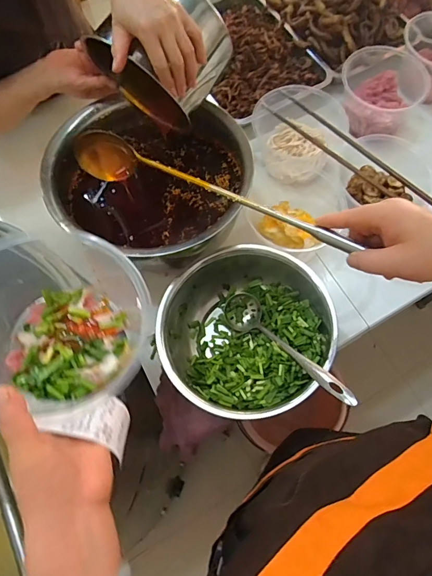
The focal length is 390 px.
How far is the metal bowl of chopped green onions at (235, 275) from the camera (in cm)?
60.0
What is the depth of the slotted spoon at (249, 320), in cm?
57.7
